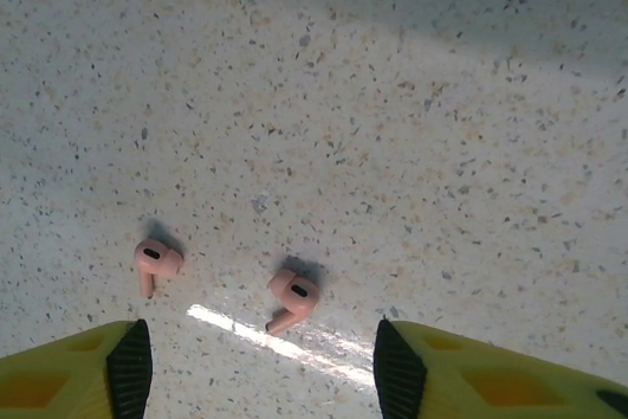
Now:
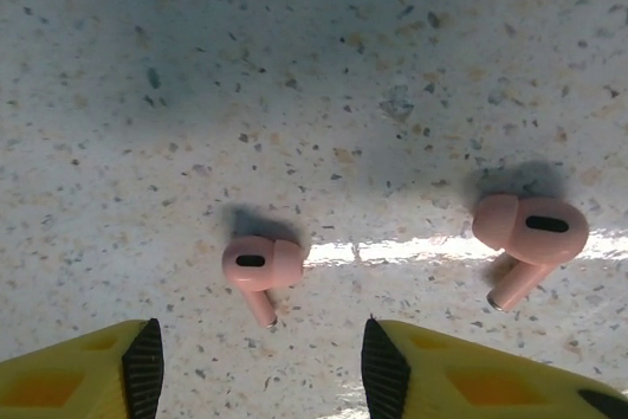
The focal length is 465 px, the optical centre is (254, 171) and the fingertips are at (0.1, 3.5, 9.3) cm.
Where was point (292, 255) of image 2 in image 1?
[176, 260]
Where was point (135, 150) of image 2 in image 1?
[115, 166]
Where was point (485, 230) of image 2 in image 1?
[273, 285]
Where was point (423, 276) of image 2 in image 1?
[241, 302]
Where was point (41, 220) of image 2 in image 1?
[37, 180]
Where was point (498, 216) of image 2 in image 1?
[281, 279]
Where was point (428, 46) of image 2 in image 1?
[283, 182]
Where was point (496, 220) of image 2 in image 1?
[279, 281]
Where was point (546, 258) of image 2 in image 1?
[295, 309]
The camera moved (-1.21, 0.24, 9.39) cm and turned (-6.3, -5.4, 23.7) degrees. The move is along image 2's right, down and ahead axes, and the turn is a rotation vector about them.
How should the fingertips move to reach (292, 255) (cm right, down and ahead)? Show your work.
Match in image 1: (176, 260)
Lens distortion: small
With the camera's turn undone = (176, 260) rotated by (6.3, 5.4, -23.7) degrees = (251, 223)
Shift in x = 251 - 292 = -41 px
Pixels from centre = 251 - 254 = -3 px
Depth = (focal length · move right - pixels from centre · move ahead) / shift = (465 · (-1.21) - (-3) · 9.39) / (-41) = (-562.65 - (-28.17)) / (-41) = -534.48 / (-41) = 13.0 cm
Right of the camera = (x - centre x) · depth / focal length = (292 - 254) · 13.0 / 465 = 1.1 cm
Down from the camera = (y - centre y) · depth / focal length = (255 - 171) · 13.0 / 465 = 2.3 cm
Offset = (right, down, depth) - fingertips = (1.1, 2.3, 13.0) - (0.1, 3.5, 9.3) = (1.0, -1.2, 3.7) cm
Between the fingers? no
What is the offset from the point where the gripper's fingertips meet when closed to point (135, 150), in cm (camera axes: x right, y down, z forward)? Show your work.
Match in image 1: (115, 166)
Lens distortion: small
With the camera's turn undone = (115, 166) rotated by (6.3, 5.4, -23.7) degrees = (159, 163)
Shift in x = 159 - 135 = 24 px
Pixels from centre = 159 - 254 = -95 px
Depth = (focal length · move right - pixels from centre · move ahead) / shift = (465 · (-1.21) - (-95) · 9.39) / 24 = (-562.65 - (-892.05)) / 24 = 329.4 / 24 = 13.7 cm
Right of the camera = (x - centre x) · depth / focal length = (135 - 254) · 13.7 / 465 = -3.5 cm
Down from the camera = (y - centre y) · depth / focal length = (150 - 171) · 13.7 / 465 = -0.6 cm
Offset = (right, down, depth) - fingertips = (-3.5, -0.6, 13.7) - (0.1, 3.5, 9.3) = (-3.6, -4.1, 4.4) cm
Between the fingers? no
